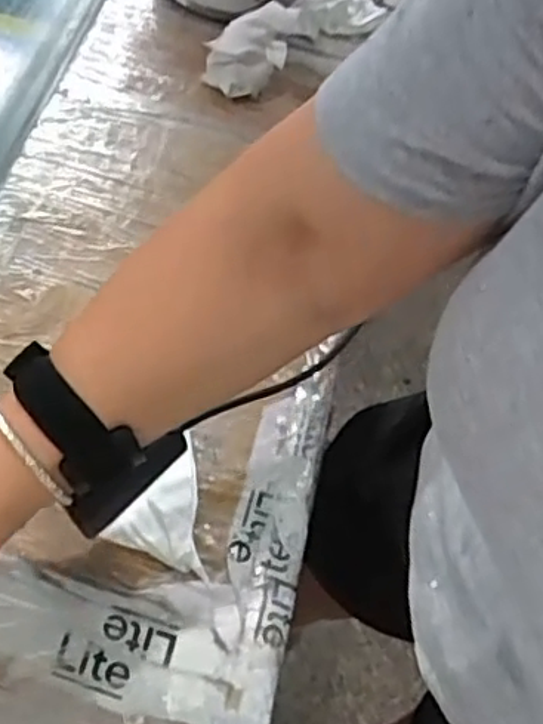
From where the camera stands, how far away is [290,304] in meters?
0.351

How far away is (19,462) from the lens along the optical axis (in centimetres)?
33.4

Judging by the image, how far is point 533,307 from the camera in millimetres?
273

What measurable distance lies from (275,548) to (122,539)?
0.092 metres

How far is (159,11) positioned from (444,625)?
0.601 metres

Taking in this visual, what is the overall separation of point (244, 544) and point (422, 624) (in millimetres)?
106

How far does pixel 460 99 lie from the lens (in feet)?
0.888

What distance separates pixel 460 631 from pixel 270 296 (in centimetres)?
19.5

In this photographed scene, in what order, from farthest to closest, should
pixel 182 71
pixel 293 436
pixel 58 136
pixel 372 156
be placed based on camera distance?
pixel 182 71 → pixel 58 136 → pixel 293 436 → pixel 372 156

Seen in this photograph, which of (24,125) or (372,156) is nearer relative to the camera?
(372,156)

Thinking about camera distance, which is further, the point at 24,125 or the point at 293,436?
the point at 24,125

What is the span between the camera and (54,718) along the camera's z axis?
1.327ft

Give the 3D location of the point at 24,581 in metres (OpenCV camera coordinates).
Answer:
(-0.136, 0.120, 0.435)

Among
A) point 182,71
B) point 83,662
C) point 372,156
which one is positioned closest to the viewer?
point 372,156

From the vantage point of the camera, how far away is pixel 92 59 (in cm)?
70.1

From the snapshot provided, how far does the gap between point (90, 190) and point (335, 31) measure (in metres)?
0.320

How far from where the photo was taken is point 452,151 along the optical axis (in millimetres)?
281

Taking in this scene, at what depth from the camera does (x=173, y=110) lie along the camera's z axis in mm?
681

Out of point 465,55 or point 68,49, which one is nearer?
point 465,55

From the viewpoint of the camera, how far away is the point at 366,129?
294 millimetres

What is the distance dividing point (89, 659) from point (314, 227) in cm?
25.6

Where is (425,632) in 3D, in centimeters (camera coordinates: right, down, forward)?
(7.7, 14.1, 44.3)

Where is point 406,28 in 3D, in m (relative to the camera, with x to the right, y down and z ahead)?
(0.043, -0.111, 0.286)
